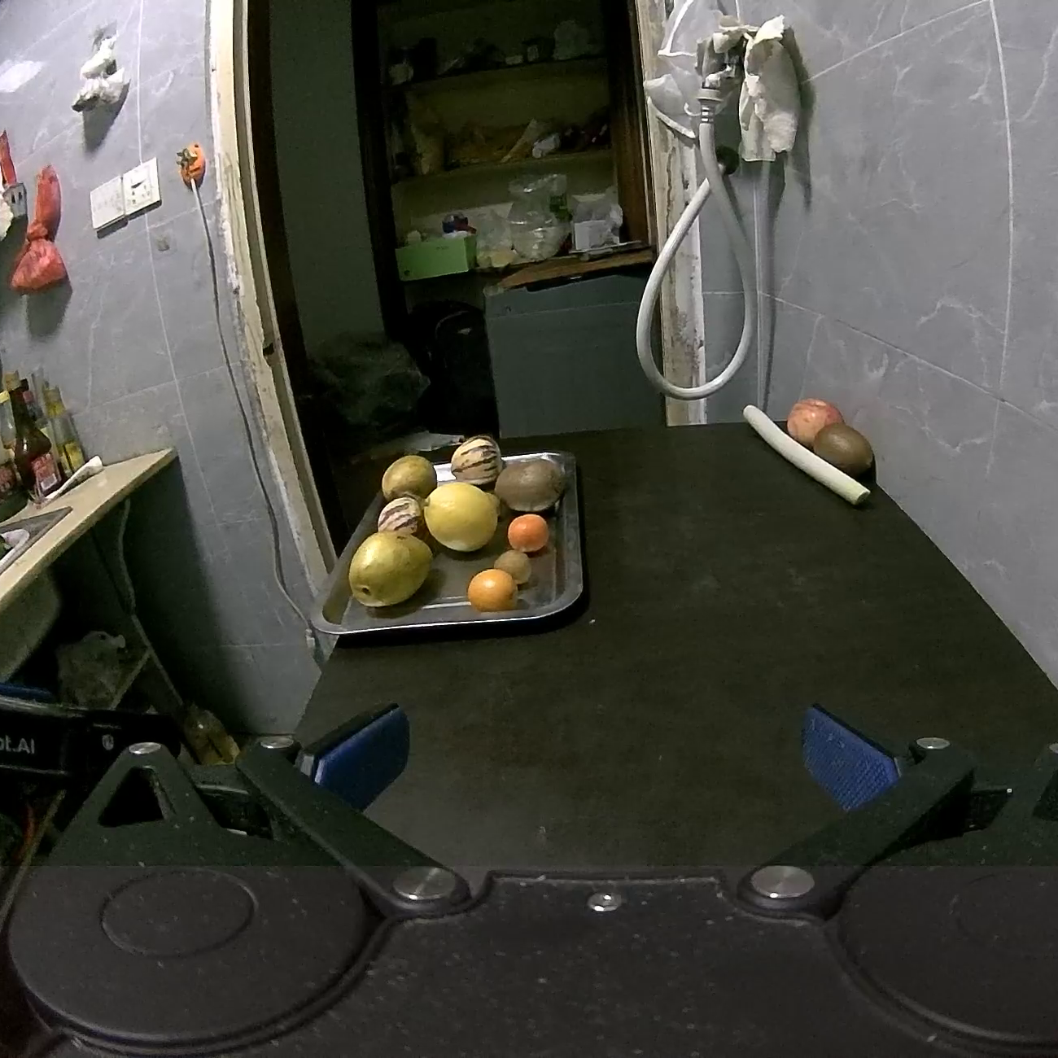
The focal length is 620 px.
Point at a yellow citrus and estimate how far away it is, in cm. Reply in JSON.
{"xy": [459, 514], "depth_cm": 47.9}
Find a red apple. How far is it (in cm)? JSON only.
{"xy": [811, 419], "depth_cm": 62.1}
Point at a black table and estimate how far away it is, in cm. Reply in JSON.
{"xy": [721, 611], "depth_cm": 41.3}
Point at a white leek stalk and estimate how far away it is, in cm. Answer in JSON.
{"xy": [805, 464], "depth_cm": 58.2}
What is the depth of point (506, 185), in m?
1.82
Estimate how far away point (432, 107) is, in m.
1.62
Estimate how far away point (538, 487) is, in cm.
53.5
